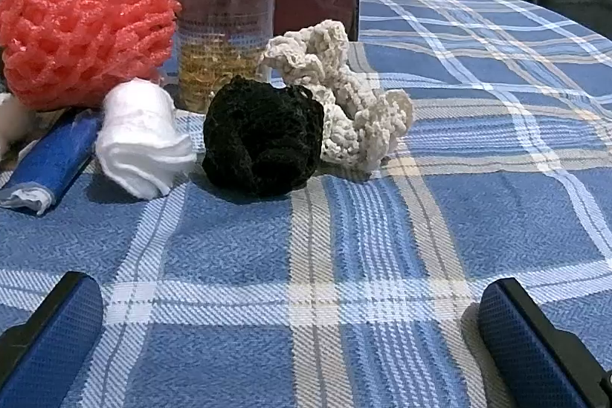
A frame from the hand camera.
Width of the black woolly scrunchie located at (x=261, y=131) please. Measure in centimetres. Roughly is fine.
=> 4 centimetres
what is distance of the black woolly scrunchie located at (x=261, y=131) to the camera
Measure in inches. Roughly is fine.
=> 6 inches
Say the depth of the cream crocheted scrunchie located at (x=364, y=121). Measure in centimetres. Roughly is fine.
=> 16 centimetres
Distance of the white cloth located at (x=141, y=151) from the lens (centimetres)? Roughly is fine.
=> 14 centimetres
